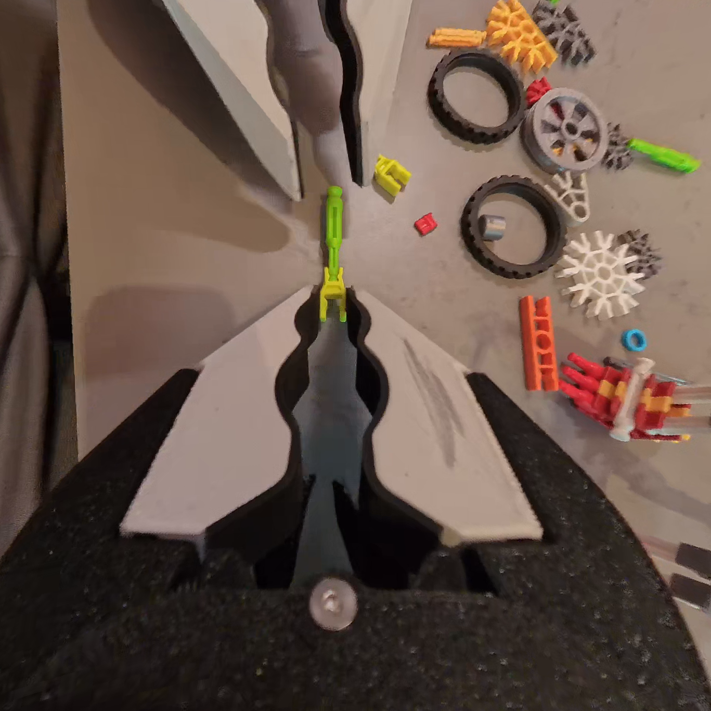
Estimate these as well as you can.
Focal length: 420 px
Query: What's the camera-distance offset of the spot at pixel (693, 127) beyond the rod at (333, 221), in inches?
Result: 2.4in
Query: What's the camera-distance offset of the spot at pixel (41, 137) beyond the connector at (332, 297), in inches?
Result: 3.1in
Query: Between the grey table at (172, 171) and the spot at pixel (41, 137), how far is it, in inches?
Result: 6.0in
Query: Can you measure the rod at (333, 221) to the connector at (332, 297), in inches?
Result: 1.1in
